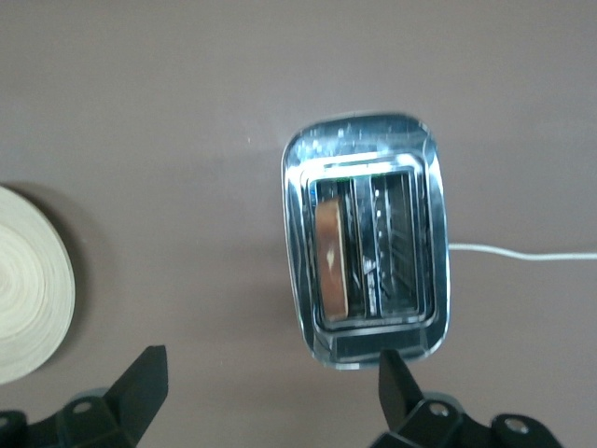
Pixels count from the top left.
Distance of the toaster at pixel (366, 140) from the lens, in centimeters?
33.7

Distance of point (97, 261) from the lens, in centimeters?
54.8

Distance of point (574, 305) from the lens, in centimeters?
53.2

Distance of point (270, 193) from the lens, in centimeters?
52.8

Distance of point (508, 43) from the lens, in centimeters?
49.6

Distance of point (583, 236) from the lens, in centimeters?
52.1

